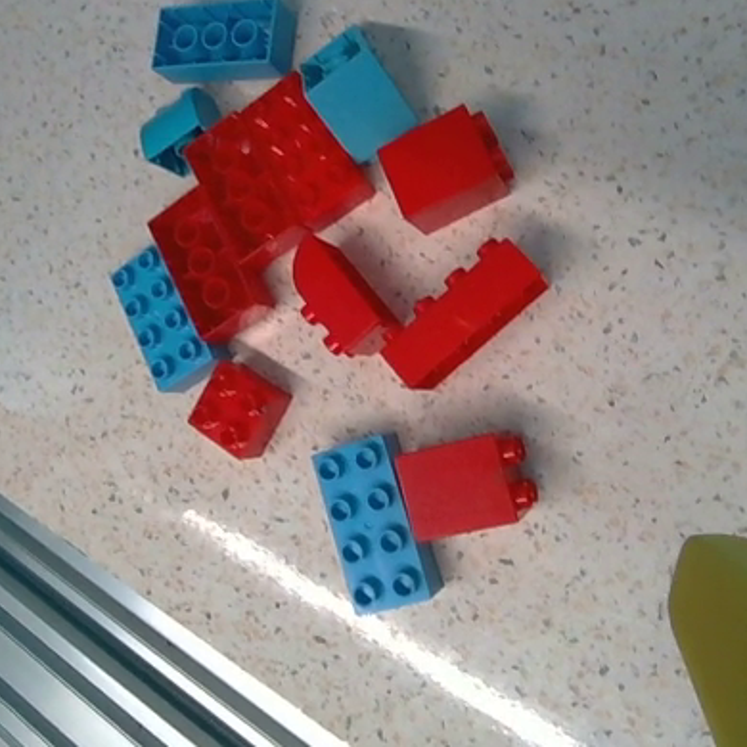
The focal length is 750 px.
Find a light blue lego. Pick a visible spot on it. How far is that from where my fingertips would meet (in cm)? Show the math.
Where the fingertips would meet: at (316, 573), depth ≈ 9.3 cm
Light blue lego: at (351, 90), depth ≈ 30.1 cm
Ahead = object depth - fingertip depth = 30.1 - 9.3 = 20.8 cm
Right of the fingertips ≈ 1.7 cm
Down from the fingertips ≈ -11.7 cm
Total distance = √(ahead² + right² + down²) = √(20.8² + 1.7² + (-11.7)²) = 23.9 cm
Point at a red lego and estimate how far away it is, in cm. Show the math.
Position in the image: (445, 167)
Edges: (395, 195), (497, 143)
Span in pixels = √((497 - 395)² + (195 - 143)²) = 114 px
Real span ≈ 4.3 cm
Depth = focal length · real span / span in pixels = 750 · 4.3 / 114 = 28.3 cm
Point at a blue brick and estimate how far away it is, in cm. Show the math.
Position in the image: (389, 569)
Edges: (351, 443), (401, 606)
Span in pixels = √((401 - 351)² + (606 - 443)²) = 170 px
Real span ≈ 6.3 cm
Depth = focal length · real span / span in pixels = 750 · 6.3 / 170 = 27.8 cm
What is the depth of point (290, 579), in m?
0.319
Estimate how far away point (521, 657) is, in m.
0.278
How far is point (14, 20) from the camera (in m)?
0.431
